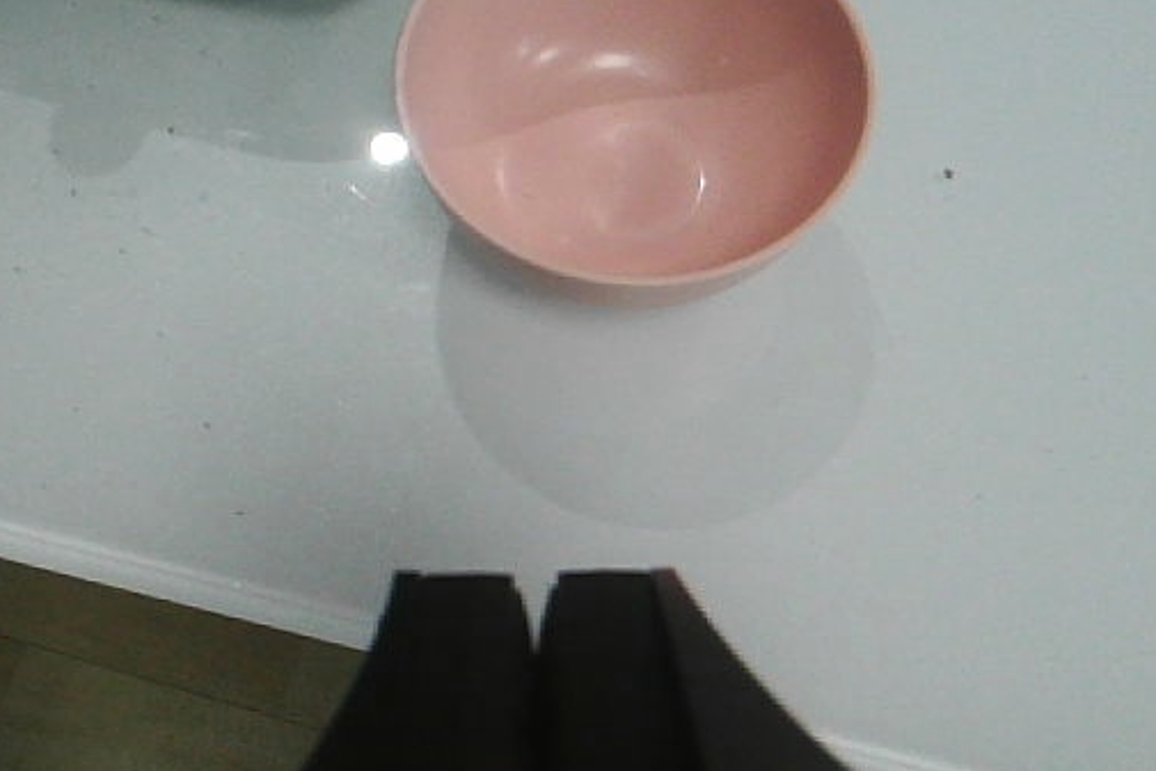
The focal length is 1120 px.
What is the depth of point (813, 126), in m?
0.348
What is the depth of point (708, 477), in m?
0.328
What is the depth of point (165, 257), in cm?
35.7
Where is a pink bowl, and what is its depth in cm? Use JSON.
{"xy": [630, 76], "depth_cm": 36.7}
